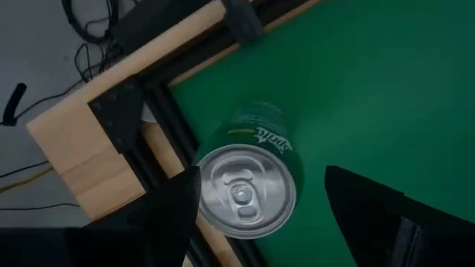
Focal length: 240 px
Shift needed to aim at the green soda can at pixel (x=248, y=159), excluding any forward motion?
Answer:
0.6 centimetres to the left, then 0.6 centimetres up
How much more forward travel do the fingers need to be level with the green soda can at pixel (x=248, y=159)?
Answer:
0.7 centimetres
